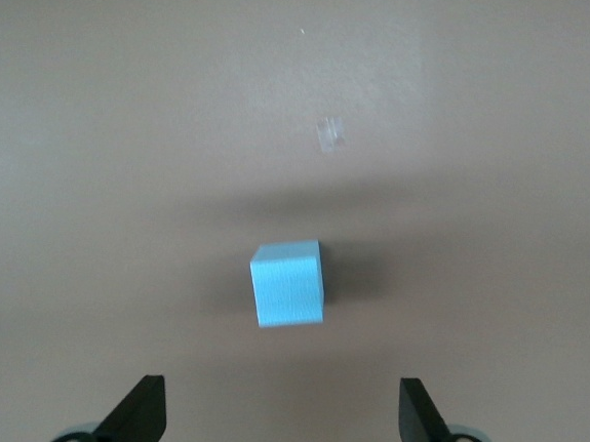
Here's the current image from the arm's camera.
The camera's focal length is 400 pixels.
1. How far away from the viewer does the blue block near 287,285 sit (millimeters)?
348 millimeters
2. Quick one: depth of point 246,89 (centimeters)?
37.4 centimeters
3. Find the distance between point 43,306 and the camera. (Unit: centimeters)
44.2 centimeters
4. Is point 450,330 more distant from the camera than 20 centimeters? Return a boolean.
True
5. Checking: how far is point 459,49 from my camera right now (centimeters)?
35.2 centimeters
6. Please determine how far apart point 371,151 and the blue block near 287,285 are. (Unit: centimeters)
14.9 centimeters
